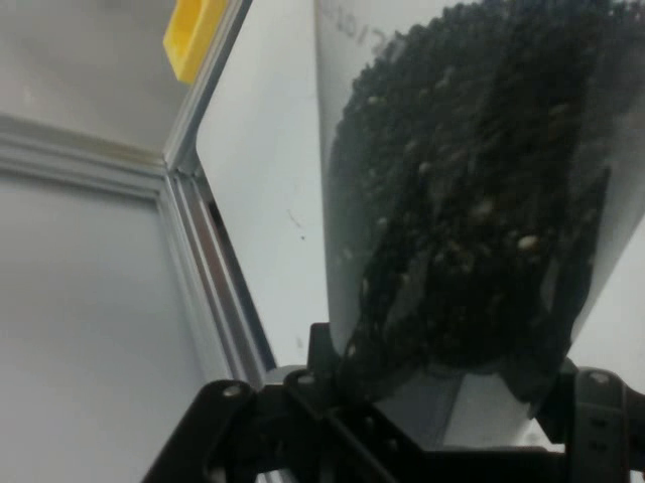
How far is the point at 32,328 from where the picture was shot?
2.283 ft

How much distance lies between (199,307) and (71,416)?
0.741 feet

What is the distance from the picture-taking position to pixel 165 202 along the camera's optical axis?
0.97 meters

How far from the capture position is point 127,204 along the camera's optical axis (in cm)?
96.3

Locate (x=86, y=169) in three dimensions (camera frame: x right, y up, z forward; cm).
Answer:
(-35.9, 10.9, 93.1)

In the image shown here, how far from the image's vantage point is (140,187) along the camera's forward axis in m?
0.99

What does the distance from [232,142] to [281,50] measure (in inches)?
5.09

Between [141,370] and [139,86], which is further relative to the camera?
[139,86]

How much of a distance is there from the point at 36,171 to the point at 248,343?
412 millimetres

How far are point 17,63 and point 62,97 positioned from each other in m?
0.10

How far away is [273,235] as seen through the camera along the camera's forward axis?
2.012ft

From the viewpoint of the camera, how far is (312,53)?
23.56 inches

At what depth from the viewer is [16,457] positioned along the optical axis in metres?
0.57

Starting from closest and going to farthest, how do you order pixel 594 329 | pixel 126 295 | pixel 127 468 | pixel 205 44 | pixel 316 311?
pixel 594 329, pixel 316 311, pixel 127 468, pixel 126 295, pixel 205 44

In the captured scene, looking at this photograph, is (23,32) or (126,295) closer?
(126,295)

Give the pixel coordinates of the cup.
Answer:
(474, 191)

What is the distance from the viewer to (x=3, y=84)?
1033 mm

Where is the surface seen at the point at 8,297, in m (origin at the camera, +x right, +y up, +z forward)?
(-0.364, -0.066, 0.714)
